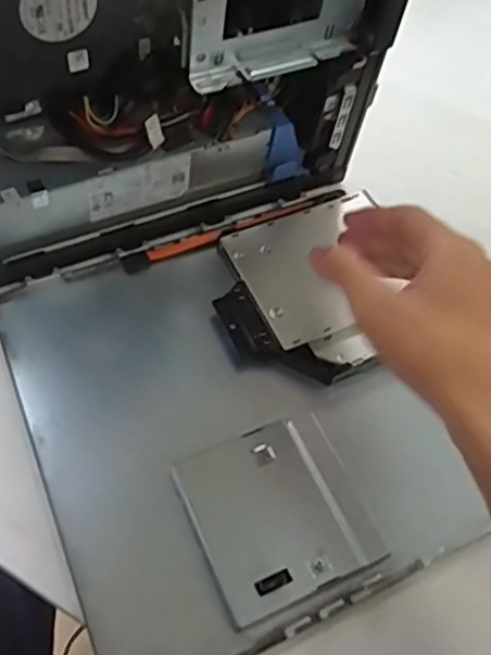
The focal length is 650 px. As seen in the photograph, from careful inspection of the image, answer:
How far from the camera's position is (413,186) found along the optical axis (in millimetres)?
566

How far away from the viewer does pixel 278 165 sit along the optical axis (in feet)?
1.639

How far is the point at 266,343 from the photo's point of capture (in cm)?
44.8

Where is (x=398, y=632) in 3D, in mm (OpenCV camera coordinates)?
(80, 161, 377)

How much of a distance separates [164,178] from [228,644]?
29.6 centimetres

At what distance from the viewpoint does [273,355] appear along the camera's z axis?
44.7 centimetres

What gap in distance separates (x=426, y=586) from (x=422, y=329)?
0.169 m

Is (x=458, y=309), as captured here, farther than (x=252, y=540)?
No

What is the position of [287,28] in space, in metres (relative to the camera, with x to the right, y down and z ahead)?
(0.028, -0.197, 0.411)

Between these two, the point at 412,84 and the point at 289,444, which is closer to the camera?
the point at 289,444

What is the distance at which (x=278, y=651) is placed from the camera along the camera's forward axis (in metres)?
0.364

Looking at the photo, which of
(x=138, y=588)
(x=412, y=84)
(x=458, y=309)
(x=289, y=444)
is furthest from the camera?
(x=412, y=84)

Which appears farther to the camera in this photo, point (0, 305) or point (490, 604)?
point (0, 305)

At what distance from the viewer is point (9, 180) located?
417 mm

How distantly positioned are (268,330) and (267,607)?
6.65 inches

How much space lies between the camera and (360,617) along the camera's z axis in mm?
378

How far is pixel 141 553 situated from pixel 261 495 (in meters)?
0.075

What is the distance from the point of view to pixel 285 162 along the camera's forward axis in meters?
0.501

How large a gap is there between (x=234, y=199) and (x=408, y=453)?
0.224 metres

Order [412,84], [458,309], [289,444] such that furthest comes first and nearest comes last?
[412,84]
[289,444]
[458,309]

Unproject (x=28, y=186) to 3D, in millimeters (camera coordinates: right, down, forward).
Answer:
(-147, -96, 420)

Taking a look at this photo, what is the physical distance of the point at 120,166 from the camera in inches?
17.22

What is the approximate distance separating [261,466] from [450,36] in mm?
538
